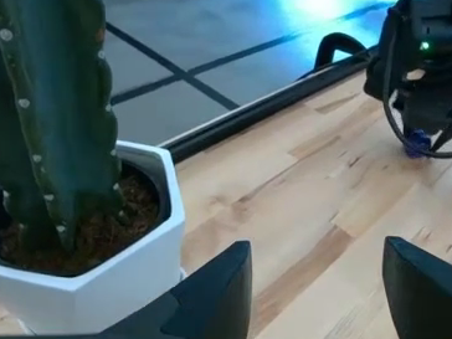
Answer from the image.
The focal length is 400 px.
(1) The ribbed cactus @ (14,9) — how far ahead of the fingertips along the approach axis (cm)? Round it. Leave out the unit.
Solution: 7
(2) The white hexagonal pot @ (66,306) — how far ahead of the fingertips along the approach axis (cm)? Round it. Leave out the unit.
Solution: 9
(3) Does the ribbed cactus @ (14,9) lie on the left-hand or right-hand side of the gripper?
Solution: left
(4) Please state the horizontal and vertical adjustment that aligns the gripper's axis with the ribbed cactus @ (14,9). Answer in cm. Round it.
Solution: left: 11, then up: 7
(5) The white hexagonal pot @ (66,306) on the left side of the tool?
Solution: Yes.
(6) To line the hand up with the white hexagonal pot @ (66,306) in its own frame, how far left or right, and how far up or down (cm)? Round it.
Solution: left: 13, then down: 8
